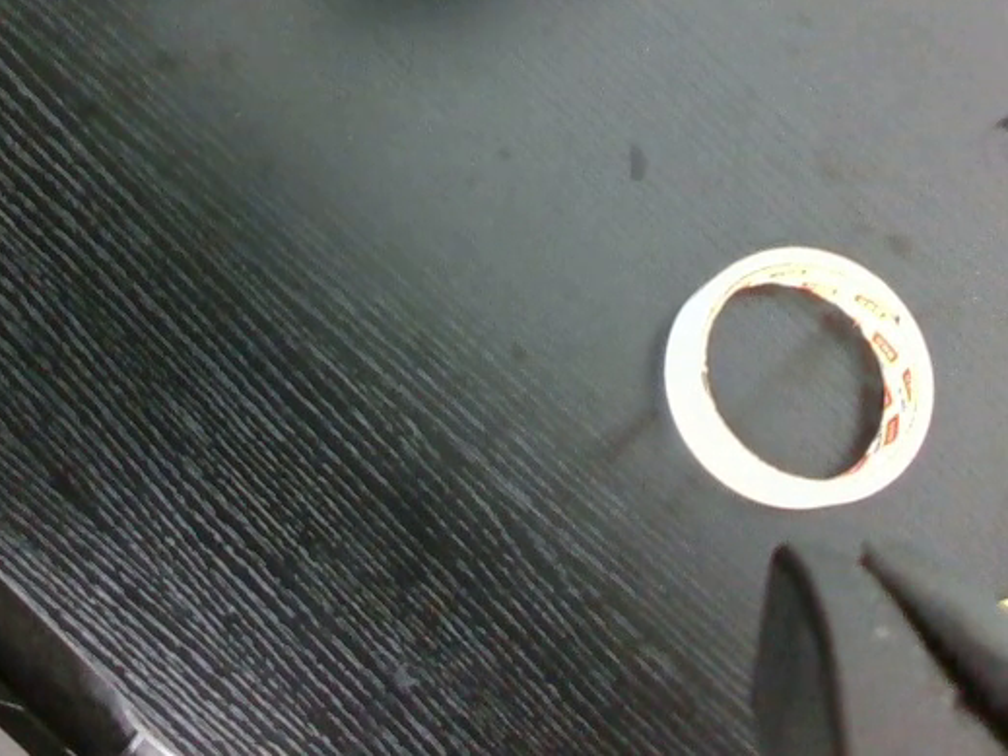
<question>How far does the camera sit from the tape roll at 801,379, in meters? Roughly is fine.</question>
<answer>I'd estimate 0.43 m.</answer>
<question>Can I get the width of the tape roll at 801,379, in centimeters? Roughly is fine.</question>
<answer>Probably around 9 cm.</answer>
